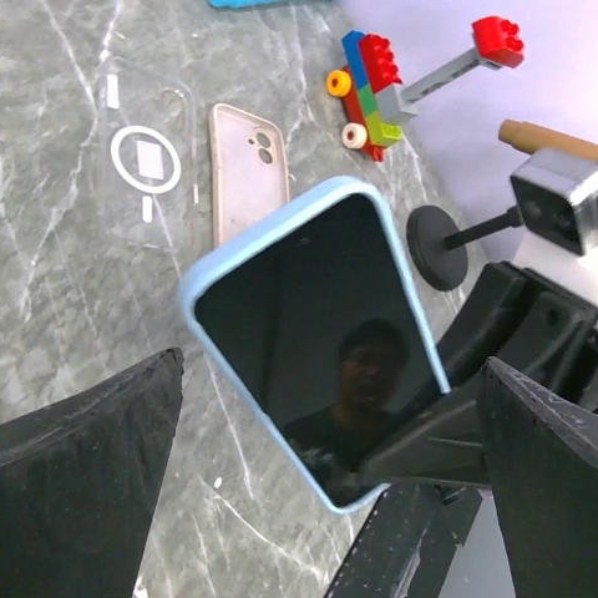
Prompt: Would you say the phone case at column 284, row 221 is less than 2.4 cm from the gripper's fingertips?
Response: No.

